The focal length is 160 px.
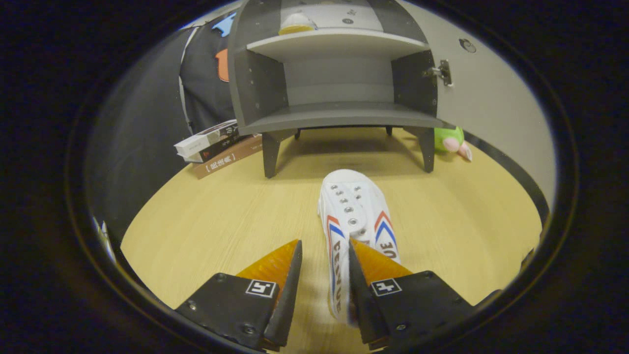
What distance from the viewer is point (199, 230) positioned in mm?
218

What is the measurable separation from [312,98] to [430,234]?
48.4 centimetres

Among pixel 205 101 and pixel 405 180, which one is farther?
pixel 205 101

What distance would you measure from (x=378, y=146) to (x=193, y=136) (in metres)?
0.600

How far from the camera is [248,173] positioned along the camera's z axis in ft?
1.200

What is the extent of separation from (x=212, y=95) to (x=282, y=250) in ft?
2.928

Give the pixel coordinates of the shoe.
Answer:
(355,214)

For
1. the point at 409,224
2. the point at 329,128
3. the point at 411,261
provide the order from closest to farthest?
1. the point at 411,261
2. the point at 409,224
3. the point at 329,128

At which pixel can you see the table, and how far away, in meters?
[221,231], 0.217 meters

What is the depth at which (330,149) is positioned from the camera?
431 mm

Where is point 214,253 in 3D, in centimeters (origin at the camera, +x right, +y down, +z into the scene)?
(-15.4, 11.9, 17.8)

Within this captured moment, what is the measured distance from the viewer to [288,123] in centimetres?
23.0

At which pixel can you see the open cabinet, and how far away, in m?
(338, 115), 0.226 m

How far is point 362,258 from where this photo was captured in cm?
10.9

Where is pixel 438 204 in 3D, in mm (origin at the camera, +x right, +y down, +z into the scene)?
(197, 40, 211)

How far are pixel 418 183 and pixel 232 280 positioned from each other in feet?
1.039

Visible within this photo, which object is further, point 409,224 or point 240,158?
point 240,158

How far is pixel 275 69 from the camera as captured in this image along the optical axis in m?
0.308

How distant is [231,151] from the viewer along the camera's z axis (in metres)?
0.414

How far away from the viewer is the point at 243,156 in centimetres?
44.7
